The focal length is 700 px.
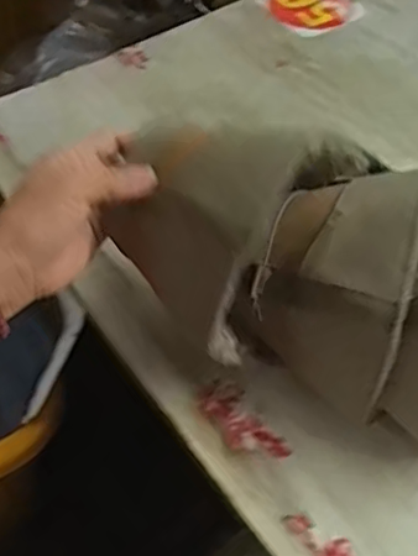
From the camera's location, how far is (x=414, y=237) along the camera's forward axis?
431mm

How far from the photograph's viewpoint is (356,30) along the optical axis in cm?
81.6

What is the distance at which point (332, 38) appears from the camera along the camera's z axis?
80.6cm

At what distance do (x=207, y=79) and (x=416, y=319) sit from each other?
1.328ft

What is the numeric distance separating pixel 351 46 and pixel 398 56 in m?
0.053

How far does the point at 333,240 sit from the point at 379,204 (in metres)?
0.036

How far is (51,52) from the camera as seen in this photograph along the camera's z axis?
0.866 meters

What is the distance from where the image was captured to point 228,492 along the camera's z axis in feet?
1.569

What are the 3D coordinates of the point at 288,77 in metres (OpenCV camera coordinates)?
(0.086, -0.217, 0.752)

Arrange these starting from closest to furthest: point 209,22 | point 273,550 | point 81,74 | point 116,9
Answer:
1. point 273,550
2. point 81,74
3. point 209,22
4. point 116,9

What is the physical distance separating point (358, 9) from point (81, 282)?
520 mm

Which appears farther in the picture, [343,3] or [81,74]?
[343,3]

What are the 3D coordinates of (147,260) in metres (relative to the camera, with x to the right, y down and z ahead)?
(-0.040, -0.012, 0.461)

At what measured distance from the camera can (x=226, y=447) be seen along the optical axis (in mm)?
494

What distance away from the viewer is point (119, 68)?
744 millimetres

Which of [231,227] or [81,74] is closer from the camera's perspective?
[231,227]

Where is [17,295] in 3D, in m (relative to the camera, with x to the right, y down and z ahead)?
(-0.115, 0.011, 0.419)

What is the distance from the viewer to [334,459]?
501mm

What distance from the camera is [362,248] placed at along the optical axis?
1.444 feet

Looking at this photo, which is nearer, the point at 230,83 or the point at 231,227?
the point at 231,227

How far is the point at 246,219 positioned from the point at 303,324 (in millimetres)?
94

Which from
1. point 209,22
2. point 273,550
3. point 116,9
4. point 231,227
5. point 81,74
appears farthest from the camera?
point 116,9

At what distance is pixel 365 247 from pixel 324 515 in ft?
0.573
